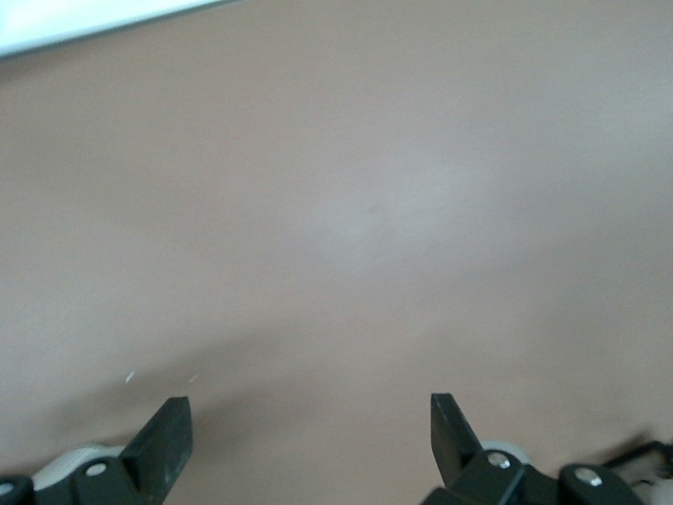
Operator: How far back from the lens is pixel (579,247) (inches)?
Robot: about 19.6 inches
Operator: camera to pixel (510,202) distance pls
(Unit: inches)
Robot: about 19.4 inches
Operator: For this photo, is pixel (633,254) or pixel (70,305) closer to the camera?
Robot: pixel (70,305)
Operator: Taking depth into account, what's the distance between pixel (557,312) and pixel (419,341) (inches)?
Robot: about 6.9 inches
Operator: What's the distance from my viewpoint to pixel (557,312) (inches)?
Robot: about 19.3 inches
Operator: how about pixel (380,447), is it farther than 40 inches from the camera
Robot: nope
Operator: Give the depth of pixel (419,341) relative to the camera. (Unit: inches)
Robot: about 18.5 inches
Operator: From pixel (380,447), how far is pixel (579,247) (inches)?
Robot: about 13.4 inches
